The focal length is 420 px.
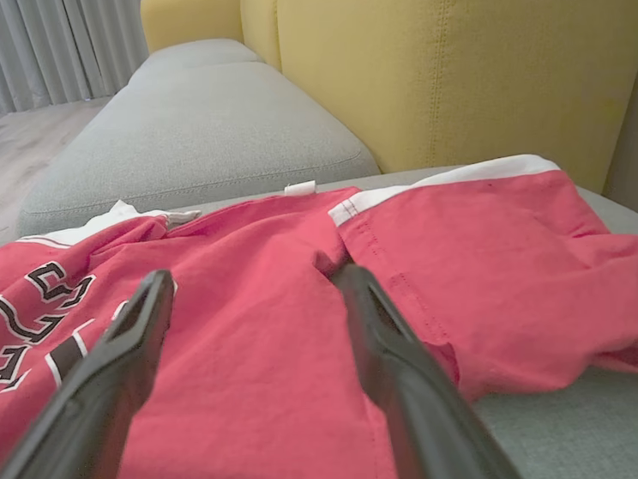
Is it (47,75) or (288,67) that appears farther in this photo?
(47,75)

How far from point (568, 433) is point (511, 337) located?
0.149 feet

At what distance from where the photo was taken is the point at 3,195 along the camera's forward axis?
1.51 meters

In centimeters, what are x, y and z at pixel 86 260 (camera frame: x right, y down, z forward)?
(-16.5, 1.5, 27.9)

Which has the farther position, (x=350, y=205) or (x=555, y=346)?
(x=350, y=205)

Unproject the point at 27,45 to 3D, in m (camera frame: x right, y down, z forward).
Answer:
(-2.216, -1.500, 2.936)

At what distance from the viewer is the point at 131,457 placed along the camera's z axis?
169mm

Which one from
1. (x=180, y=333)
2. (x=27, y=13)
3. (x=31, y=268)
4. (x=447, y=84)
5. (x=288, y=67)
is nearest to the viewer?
(x=180, y=333)

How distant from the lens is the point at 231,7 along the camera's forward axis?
8.053 ft

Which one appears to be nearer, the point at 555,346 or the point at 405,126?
the point at 555,346

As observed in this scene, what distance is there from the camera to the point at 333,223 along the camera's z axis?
1.010 ft

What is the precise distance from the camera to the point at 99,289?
0.26 metres

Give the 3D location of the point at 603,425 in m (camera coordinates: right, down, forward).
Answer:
(0.123, 0.081, 0.200)

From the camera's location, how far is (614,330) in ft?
0.65

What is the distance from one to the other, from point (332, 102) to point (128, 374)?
890 mm

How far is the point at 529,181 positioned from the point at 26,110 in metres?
3.87

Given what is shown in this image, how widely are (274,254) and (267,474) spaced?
135mm

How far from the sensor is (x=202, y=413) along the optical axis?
0.19 m

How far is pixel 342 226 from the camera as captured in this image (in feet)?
0.95

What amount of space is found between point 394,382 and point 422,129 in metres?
0.56

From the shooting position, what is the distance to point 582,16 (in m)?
0.54

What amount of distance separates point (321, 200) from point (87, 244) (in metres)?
0.18

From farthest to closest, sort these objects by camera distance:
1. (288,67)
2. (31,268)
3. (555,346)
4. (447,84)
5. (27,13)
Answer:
(27,13) → (288,67) → (447,84) → (31,268) → (555,346)
